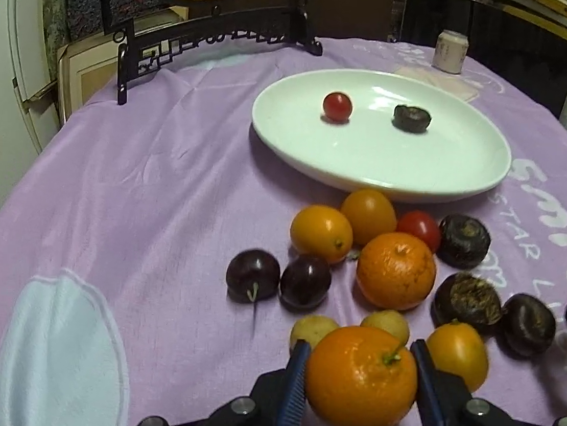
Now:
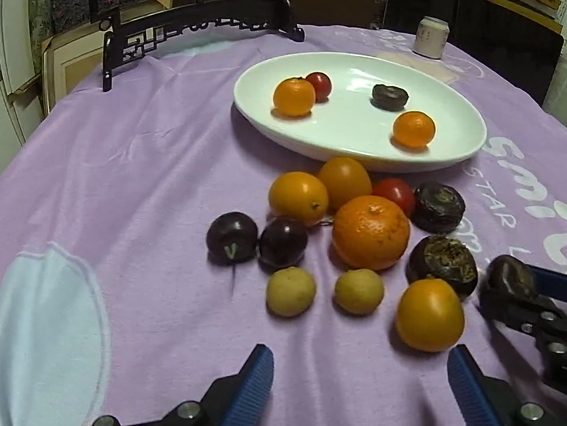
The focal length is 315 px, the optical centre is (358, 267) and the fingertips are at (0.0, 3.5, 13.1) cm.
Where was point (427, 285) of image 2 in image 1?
[453, 330]
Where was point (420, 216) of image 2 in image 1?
[445, 251]
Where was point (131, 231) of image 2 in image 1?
[147, 264]
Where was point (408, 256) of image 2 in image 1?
[434, 295]
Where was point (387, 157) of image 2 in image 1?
[413, 188]
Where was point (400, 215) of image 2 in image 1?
[426, 255]
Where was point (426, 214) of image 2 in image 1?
[452, 250]
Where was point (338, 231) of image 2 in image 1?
[363, 272]
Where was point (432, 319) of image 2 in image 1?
[457, 365]
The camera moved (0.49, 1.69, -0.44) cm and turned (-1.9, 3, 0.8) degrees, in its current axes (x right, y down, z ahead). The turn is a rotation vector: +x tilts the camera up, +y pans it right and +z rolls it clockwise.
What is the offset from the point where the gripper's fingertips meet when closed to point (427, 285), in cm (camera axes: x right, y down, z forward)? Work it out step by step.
In image 1: (453, 330)
Lens distortion: too large to triangulate
Estimated depth: about 15.0 cm
Right of the camera = (x - centre x) * depth / focal length = (427 - 358) * 15.0 / 315 = 3.3 cm
Down from the camera = (y - centre y) * depth / focal length = (285 - 267) * 15.0 / 315 = 0.9 cm
Offset = (right, down, depth) - fingertips = (3.3, 0.9, 15.0) - (0.0, 3.5, 13.1) = (3.3, -2.6, 1.9) cm
Would the fingertips close on that exact spot? no
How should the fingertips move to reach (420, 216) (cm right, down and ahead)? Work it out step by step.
In image 1: (445, 251)
Lens distortion: small
Without the rotation = (445, 251) rotated by (1.9, -3, -0.8) degrees = (427, 240)
Shift in y = 240 - 216 = 24 px
Pixels from centre = 240 - 267 = -27 px
Depth = (focal length * move down - pixels from centre * move ahead) / shift = (315 * 1.69 - (-27) * (-0.44)) / 24 = (532.35 - 11.88) / 24 = 520.47 / 24 = 21.7 cm
Right of the camera = (x - centre x) * depth / focal length = (420 - 358) * 21.7 / 315 = 4.3 cm
Down from the camera = (y - centre y) * depth / focal length = (216 - 267) * 21.7 / 315 = -3.5 cm
Offset = (right, down, depth) - fingertips = (4.3, -3.5, 21.7) - (0.0, 3.5, 13.1) = (4.3, -7.0, 8.6) cm
Would the fingertips close on that exact spot? no
